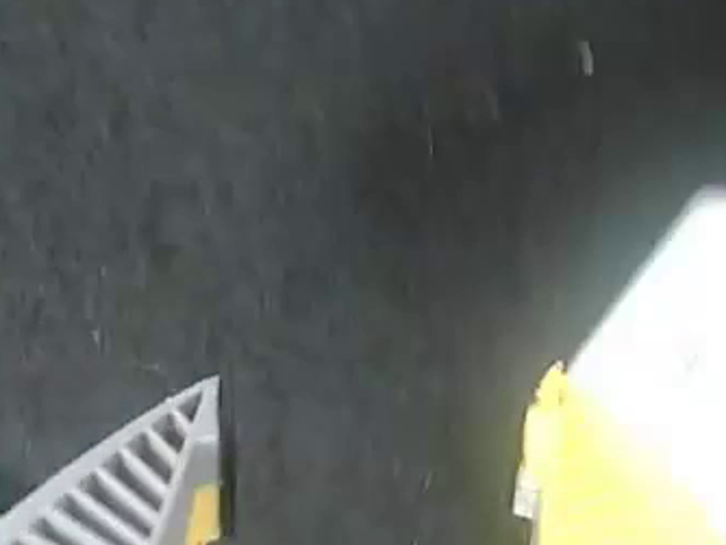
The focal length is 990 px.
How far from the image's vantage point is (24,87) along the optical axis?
0.158 metres

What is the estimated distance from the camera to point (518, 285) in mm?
154

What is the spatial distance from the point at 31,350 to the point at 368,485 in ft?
0.197

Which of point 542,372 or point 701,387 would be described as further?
point 542,372

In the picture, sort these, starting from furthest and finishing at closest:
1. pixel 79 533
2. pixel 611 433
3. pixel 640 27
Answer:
pixel 640 27
pixel 611 433
pixel 79 533

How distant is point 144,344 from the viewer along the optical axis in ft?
0.530

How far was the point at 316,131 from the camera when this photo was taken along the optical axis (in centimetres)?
15.5

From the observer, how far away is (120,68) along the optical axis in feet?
0.513

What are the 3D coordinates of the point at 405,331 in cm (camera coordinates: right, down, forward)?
(0.7, 0.9, 15.7)

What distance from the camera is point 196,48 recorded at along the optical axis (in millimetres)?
155

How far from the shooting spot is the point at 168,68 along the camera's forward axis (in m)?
0.156

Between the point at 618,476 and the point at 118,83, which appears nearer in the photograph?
the point at 618,476

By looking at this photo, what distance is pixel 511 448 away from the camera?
15.7cm

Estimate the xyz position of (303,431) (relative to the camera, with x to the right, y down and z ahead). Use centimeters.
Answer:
(-1.0, 2.6, 16.0)

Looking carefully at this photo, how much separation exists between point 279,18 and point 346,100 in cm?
1.6

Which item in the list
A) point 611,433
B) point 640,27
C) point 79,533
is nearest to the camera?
point 79,533

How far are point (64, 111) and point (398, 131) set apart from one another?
0.054 meters

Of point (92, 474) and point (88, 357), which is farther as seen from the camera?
point (88, 357)

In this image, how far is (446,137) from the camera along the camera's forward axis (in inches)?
6.01

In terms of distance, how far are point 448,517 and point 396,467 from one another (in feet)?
0.038

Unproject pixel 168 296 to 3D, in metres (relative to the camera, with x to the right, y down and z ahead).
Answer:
(-0.032, 0.004, 0.160)

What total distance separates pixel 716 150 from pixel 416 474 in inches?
2.67

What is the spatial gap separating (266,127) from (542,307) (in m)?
0.052
